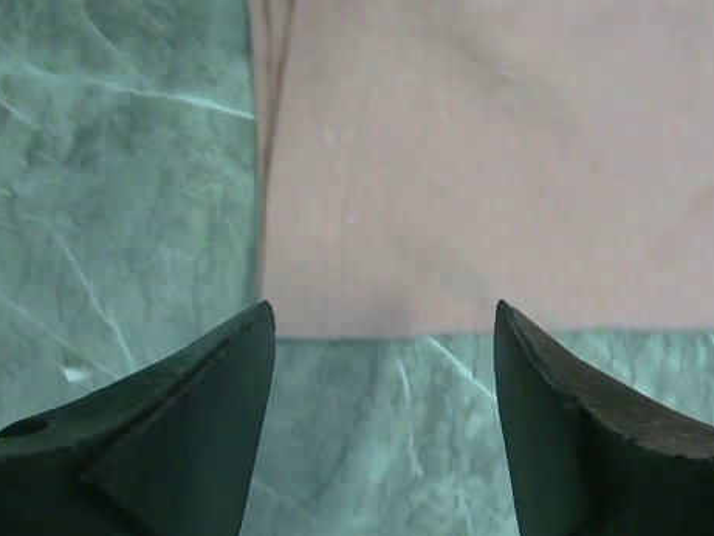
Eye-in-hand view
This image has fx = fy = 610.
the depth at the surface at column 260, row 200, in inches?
7.5 inches
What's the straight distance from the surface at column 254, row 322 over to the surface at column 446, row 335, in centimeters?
9.5 centimeters
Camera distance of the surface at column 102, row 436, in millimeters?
74 millimeters
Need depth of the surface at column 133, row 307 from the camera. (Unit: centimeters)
19.2 centimeters
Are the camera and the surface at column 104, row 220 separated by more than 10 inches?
No
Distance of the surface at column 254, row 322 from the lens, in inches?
5.2 inches
